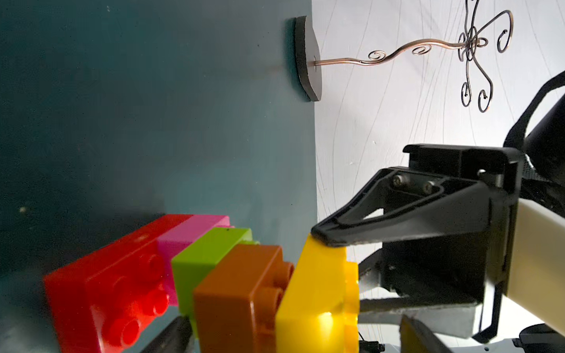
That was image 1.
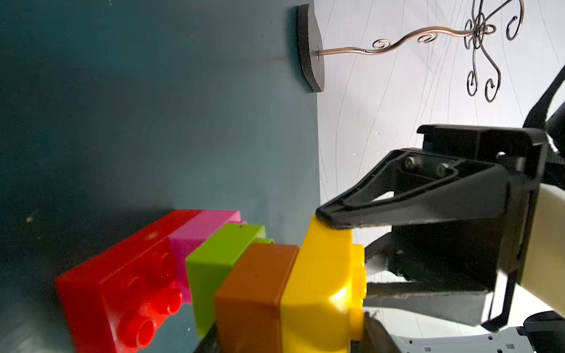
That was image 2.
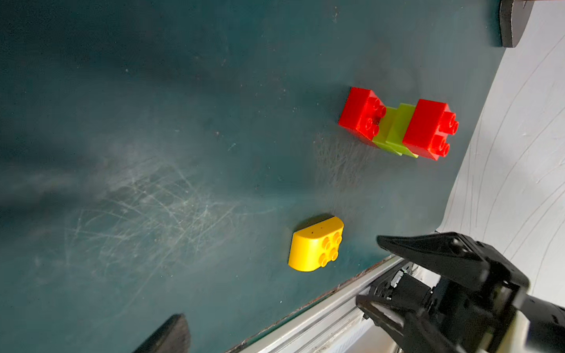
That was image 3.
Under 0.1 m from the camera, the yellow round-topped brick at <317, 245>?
No
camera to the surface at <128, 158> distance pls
0.121 m
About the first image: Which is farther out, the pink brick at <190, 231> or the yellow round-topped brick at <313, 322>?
The pink brick
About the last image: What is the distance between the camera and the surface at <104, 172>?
0.117 m
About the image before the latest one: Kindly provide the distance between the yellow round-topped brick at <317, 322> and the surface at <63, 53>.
0.114 m
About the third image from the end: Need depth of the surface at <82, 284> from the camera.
0.085 m
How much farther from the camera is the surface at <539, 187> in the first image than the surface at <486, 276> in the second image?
0.035 m
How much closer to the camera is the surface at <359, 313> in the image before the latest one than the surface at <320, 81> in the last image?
0.110 m
